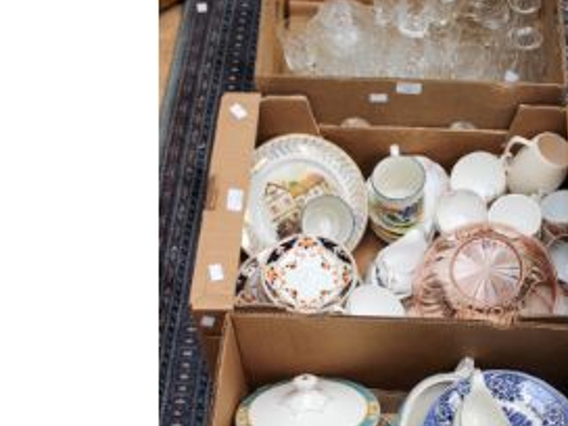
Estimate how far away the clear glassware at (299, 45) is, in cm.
199.7
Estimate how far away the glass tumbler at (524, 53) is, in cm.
201.2
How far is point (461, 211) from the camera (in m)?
1.728
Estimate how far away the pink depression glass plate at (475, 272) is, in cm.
160.4
